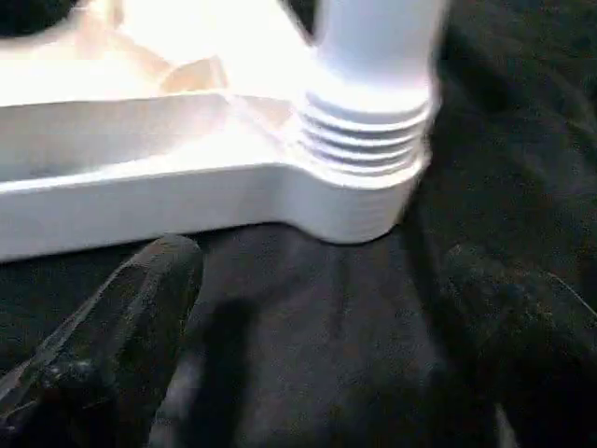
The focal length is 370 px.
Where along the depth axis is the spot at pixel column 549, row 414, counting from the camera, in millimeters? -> The camera is 67 millimeters from the spot at pixel column 549, row 414.
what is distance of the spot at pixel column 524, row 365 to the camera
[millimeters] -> The depth is 70 millimeters.
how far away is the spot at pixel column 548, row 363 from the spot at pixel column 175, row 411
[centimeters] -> I get 11 centimeters.
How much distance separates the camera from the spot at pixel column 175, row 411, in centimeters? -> That's 12 centimeters.
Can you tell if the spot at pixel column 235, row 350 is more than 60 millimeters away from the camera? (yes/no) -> yes
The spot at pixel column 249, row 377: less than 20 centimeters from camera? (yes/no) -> yes
